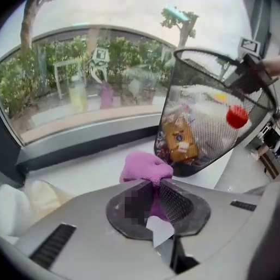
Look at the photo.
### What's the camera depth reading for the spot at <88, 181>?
around 0.180 metres

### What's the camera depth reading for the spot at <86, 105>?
around 0.245 metres

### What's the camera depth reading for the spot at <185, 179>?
around 0.195 metres

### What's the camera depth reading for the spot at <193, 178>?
around 0.196 metres

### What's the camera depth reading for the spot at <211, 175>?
around 0.202 metres

